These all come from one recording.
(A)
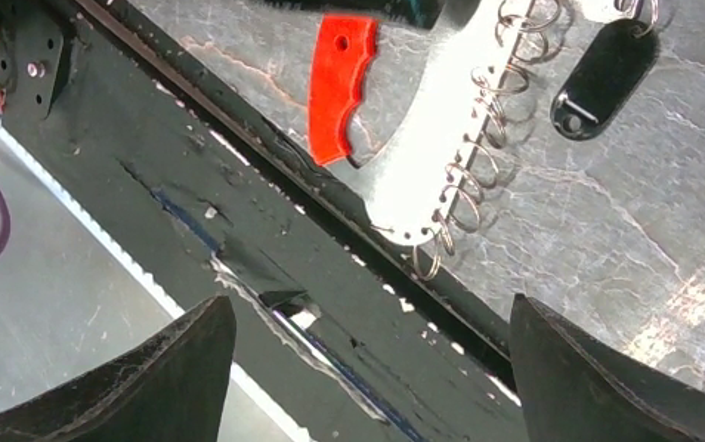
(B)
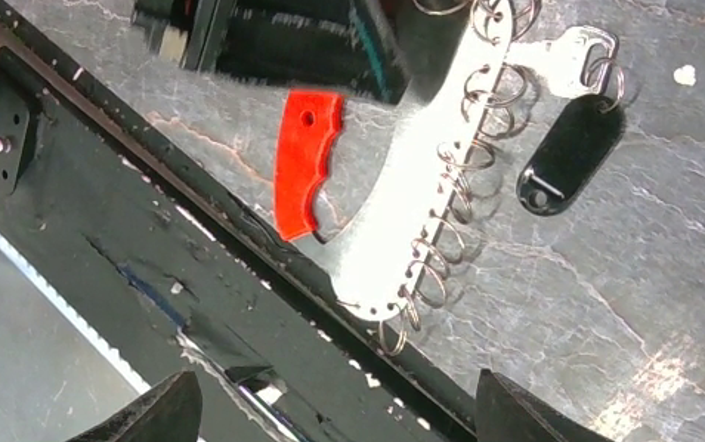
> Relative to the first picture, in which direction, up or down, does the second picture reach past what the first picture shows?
up
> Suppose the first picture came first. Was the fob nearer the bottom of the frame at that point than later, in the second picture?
no
